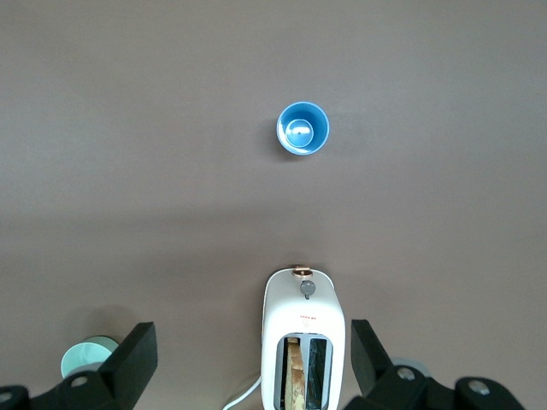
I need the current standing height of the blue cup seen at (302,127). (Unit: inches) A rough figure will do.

about 3 in

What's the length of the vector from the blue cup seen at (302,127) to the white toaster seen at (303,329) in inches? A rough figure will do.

about 14 in

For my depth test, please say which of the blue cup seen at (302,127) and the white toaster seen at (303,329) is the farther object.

the blue cup

